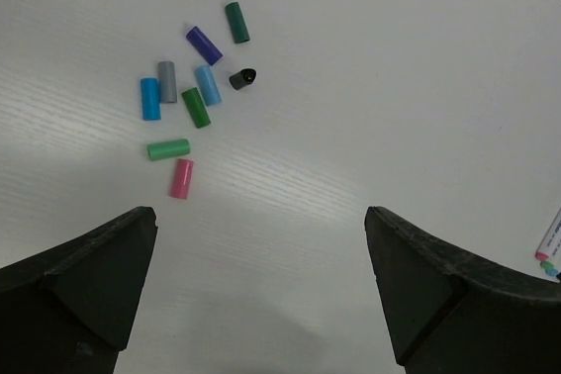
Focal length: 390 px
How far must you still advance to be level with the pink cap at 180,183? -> 3.9 inches.
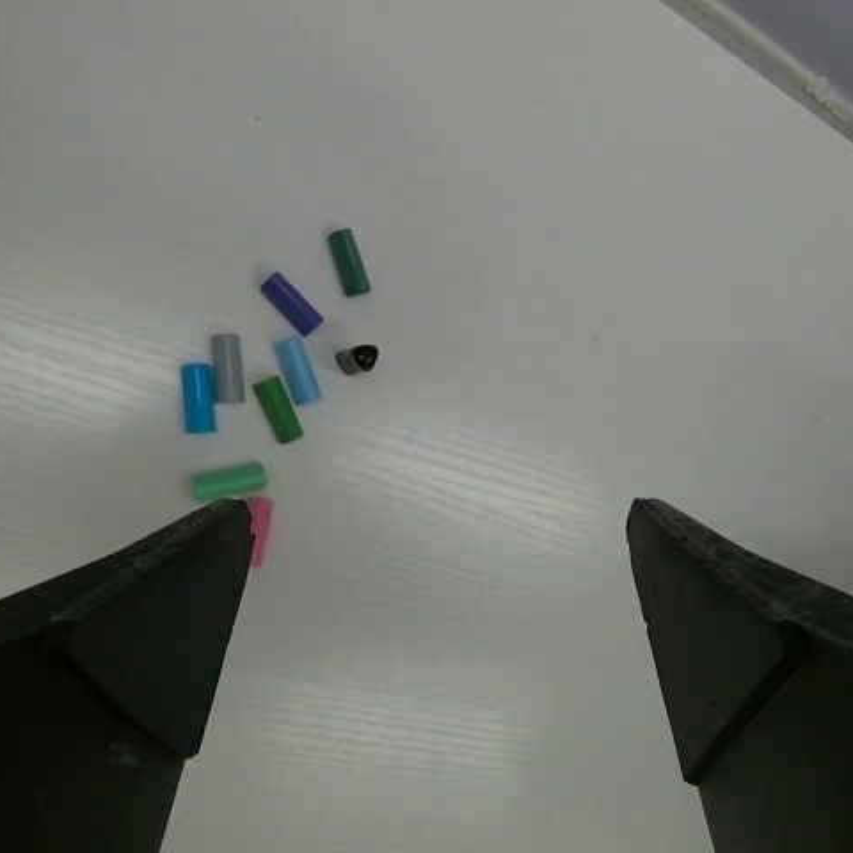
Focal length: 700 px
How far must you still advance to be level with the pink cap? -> 3.5 inches.
